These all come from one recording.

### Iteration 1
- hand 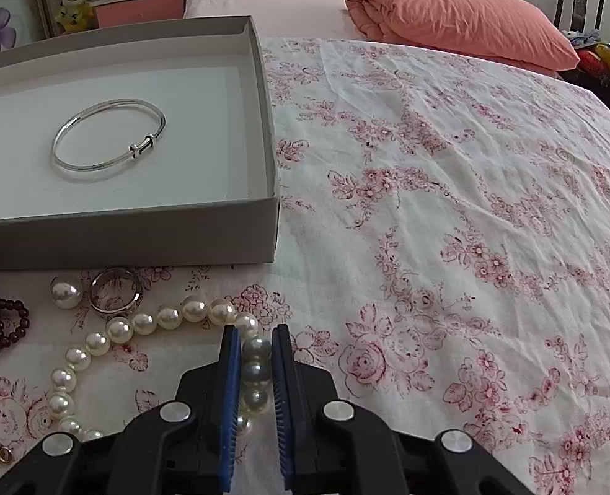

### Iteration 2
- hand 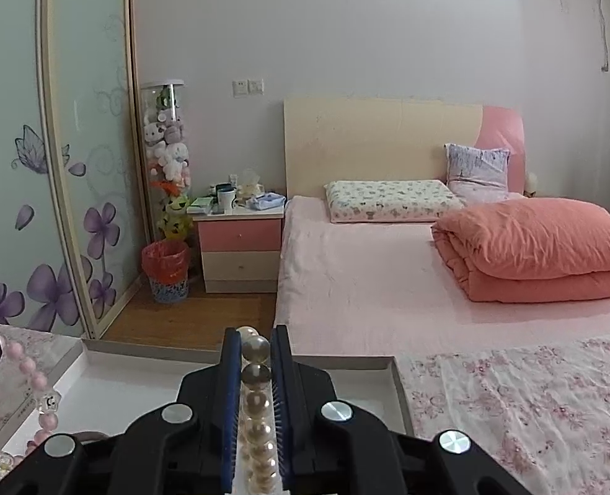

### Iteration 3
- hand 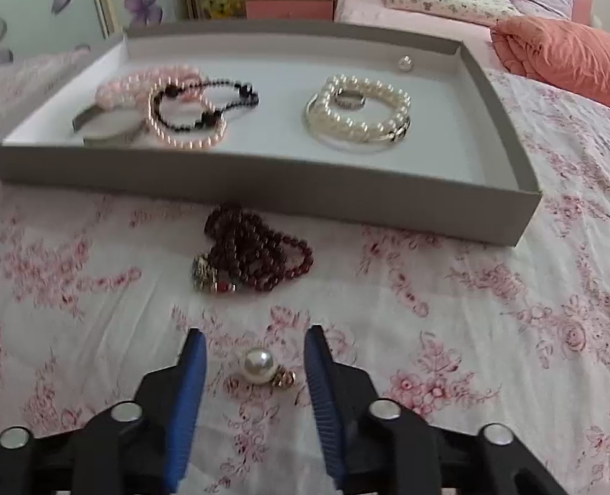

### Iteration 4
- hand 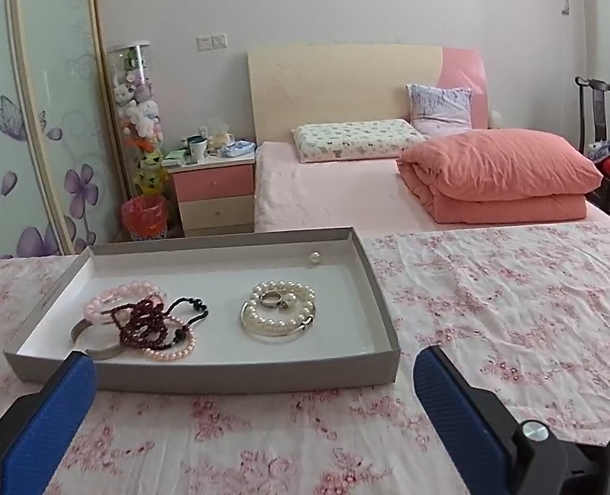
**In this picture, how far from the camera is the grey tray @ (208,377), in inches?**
That's 10.0 inches.

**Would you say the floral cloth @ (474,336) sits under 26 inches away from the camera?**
Yep

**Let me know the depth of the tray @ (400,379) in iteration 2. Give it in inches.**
It's about 12.4 inches away.

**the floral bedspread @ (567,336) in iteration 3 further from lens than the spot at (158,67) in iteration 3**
Nope

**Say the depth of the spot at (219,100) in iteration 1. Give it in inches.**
Its depth is about 8.8 inches.

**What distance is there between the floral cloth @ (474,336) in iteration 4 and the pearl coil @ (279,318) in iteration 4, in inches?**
The distance is about 7.1 inches.

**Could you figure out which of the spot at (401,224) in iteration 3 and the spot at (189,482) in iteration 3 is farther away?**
The spot at (401,224) in iteration 3 is the more distant one.

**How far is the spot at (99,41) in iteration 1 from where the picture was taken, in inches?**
I'd say 9.4 inches.

